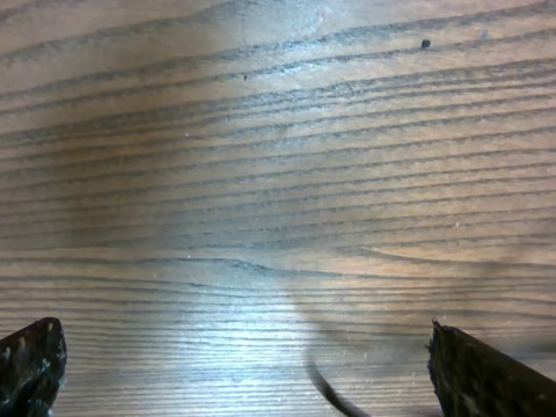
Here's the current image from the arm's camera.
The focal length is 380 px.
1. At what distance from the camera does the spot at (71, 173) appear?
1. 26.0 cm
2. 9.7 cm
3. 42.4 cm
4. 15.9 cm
4. 15.9 cm
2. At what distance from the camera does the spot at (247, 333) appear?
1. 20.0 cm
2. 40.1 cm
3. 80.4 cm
1. 20.0 cm
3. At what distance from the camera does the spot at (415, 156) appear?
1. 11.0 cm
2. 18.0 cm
2. 18.0 cm
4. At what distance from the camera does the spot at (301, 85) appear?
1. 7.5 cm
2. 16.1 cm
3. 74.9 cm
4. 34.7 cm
2. 16.1 cm
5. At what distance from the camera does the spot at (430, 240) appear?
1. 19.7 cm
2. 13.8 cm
1. 19.7 cm
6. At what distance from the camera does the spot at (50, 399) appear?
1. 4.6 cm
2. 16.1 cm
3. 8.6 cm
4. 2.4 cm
3. 8.6 cm
